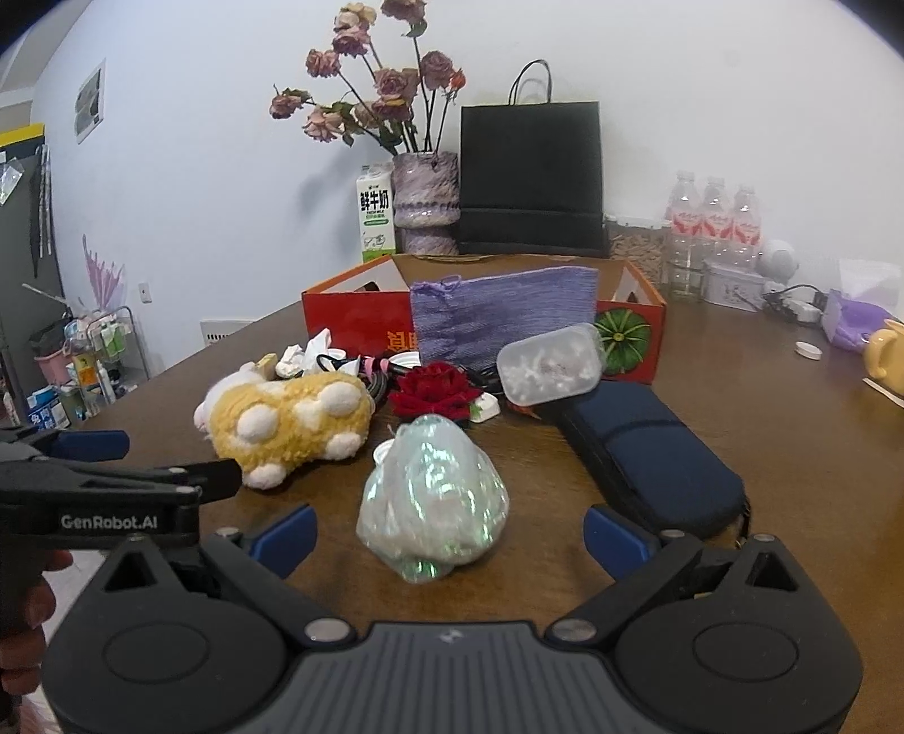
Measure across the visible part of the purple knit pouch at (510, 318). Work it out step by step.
Real size ≈ 14.0 cm
Edge pixels: (415, 327), (595, 311)
Size in pixels = √((595 - 415)² + (327 - 311)²) = 181 px
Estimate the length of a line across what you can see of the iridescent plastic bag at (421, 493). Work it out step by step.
Real size ≈ 5.5 cm
Edge pixels: (383, 460), (486, 550)
Size in pixels = √((486 - 383)² + (550 - 460)²) = 137 px
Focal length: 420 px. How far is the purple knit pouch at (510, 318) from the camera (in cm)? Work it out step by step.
Distance = focal length · real size / size in pixels = 420 · 14.0 / 181 = 32.5 cm
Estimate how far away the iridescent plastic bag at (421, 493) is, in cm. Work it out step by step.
Distance = focal length · real size / size in pixels = 420 · 5.5 / 137 = 16.9 cm
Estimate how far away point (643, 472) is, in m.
0.197
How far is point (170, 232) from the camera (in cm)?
113.1
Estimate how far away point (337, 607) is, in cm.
16.6
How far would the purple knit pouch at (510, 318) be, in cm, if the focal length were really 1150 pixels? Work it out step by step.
Distance = focal length · real size / size in pixels = 1150 · 14.0 / 181 = 89.0 cm
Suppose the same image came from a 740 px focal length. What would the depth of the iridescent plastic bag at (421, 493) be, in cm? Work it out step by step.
Distance = focal length · real size / size in pixels = 740 · 5.5 / 137 = 29.7 cm
